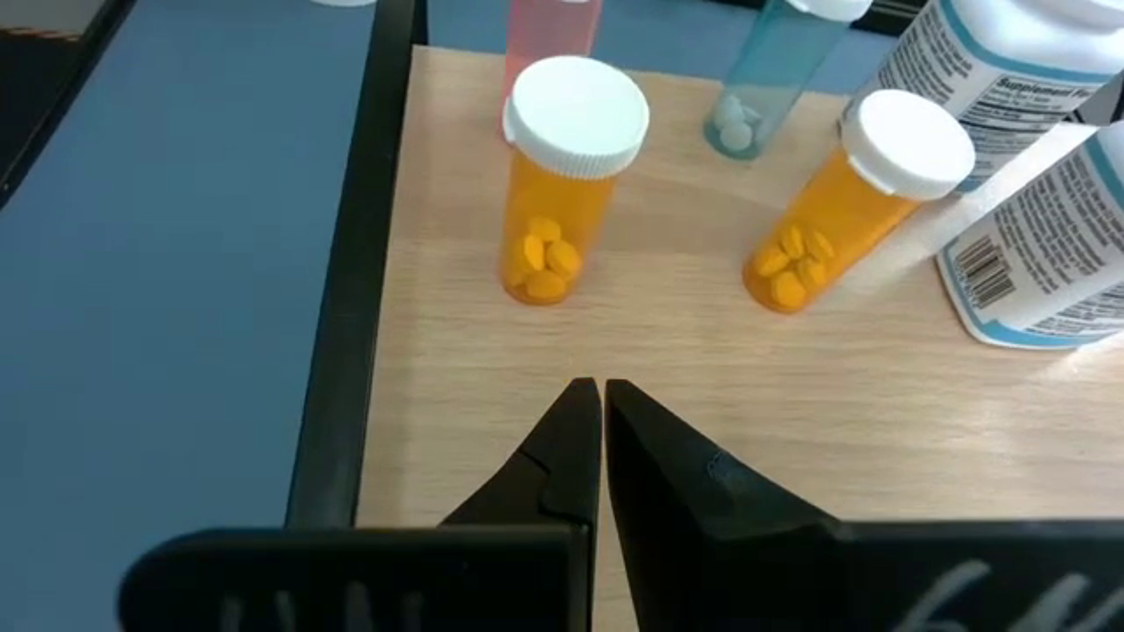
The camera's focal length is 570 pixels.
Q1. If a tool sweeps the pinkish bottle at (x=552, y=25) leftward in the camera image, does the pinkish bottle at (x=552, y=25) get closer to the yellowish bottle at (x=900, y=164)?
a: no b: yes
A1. a

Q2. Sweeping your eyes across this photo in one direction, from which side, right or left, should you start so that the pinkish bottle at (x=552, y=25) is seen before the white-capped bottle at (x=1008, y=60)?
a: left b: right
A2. a

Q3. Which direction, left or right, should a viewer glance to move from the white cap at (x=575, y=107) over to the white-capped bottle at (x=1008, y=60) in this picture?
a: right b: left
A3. a

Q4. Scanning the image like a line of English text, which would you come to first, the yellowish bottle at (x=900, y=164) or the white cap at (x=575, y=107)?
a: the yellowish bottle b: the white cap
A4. b

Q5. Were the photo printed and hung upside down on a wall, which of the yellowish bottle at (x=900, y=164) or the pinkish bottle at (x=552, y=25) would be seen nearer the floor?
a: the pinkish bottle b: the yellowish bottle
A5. a

